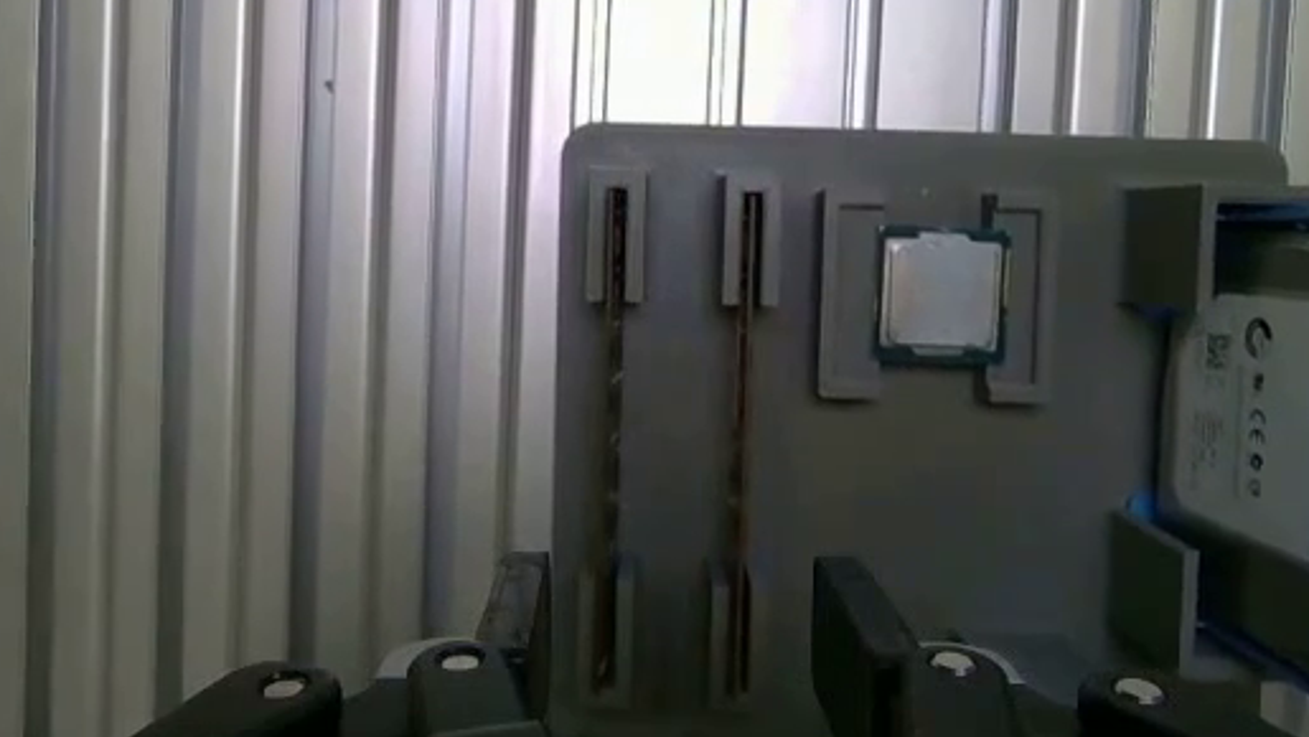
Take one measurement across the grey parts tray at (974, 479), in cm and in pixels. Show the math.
Actual span ≈ 16.8 cm
Edges: (557, 471), (1144, 486)
Span in the image = √((1144 − 557)² + (486 − 471)²) = 587 px
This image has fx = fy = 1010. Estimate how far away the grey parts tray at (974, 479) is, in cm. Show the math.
Depth = focal length × actual span ÷ span in the image = 1010 × 16.8 ÷ 587 = 28.9 cm
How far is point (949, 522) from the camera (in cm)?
28.7
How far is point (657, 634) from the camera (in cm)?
29.0
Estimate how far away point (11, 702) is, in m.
0.301
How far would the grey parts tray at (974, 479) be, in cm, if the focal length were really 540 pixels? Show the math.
Depth = focal length × actual span ÷ span in the image = 540 × 16.8 ÷ 587 = 15.5 cm
